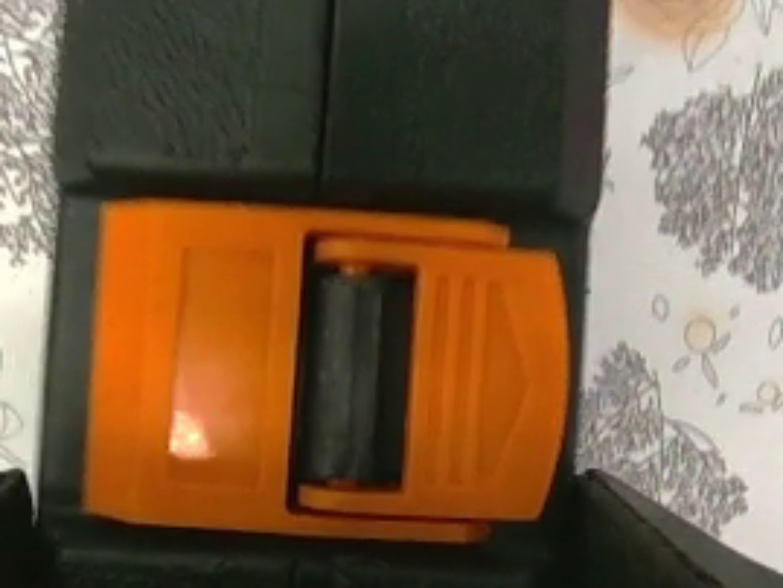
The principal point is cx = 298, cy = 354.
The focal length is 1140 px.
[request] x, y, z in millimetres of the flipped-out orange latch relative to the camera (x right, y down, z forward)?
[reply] (-11, 3, 130)
